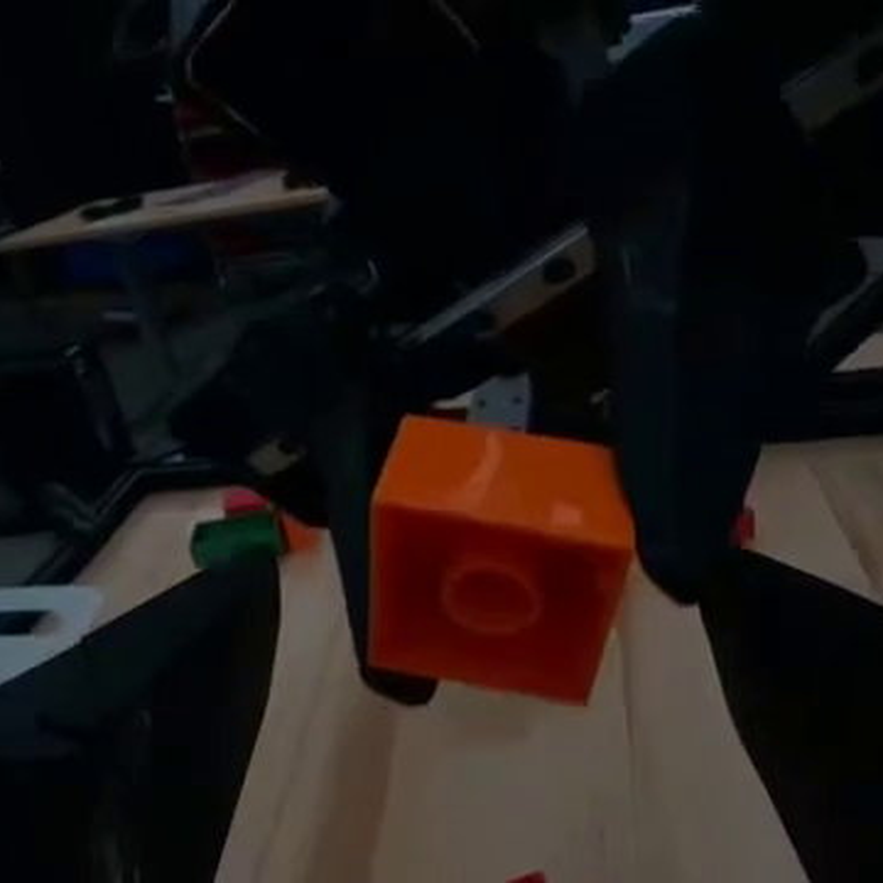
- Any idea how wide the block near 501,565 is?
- About 3.1 cm.
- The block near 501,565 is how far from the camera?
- About 9.5 cm.
